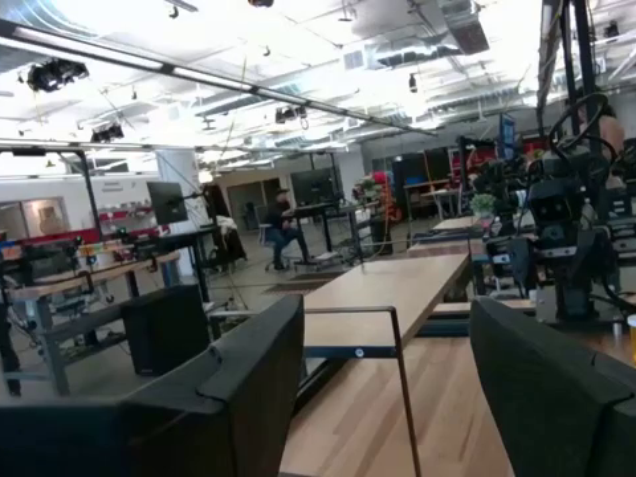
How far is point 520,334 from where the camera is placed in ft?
0.257

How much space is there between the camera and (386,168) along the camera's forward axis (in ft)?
16.525

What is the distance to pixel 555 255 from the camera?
531mm

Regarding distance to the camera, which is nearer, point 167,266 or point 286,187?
point 167,266

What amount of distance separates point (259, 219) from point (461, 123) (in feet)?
8.794

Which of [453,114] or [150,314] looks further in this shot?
[453,114]

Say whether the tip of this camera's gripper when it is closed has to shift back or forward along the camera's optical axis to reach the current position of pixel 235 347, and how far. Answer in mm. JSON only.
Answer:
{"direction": "back", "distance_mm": 32}

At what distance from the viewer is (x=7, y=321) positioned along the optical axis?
335.9 cm

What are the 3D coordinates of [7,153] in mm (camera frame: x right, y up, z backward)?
(-2766, 765, -4078)

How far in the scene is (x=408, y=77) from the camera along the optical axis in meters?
4.916

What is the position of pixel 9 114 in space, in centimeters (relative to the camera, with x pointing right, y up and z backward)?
(-304.3, 123.0, -452.6)

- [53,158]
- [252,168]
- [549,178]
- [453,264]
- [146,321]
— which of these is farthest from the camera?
[252,168]

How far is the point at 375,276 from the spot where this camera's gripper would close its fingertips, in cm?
55.0

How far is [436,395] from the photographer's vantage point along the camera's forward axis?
1.805ft

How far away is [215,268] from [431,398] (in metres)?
4.927

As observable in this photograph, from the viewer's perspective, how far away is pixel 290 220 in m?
5.468

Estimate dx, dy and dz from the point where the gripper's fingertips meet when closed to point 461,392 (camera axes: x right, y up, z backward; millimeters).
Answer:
(167, -181, -432)

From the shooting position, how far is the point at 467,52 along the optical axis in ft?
15.103

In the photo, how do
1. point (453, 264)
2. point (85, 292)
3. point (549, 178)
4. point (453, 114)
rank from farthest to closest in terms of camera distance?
1. point (453, 114)
2. point (85, 292)
3. point (453, 264)
4. point (549, 178)

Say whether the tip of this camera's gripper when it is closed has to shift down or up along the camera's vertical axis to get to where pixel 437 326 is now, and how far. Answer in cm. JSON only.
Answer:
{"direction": "down", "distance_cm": 14.0}

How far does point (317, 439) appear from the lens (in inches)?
19.89

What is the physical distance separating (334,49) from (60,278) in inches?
134.99

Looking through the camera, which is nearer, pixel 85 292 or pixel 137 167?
pixel 85 292

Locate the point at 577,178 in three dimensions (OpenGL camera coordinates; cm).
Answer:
(32.1, 7.5, -50.4)

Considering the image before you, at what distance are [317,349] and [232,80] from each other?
15.067 ft

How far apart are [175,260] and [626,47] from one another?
5021mm

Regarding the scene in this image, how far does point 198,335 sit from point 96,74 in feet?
8.976
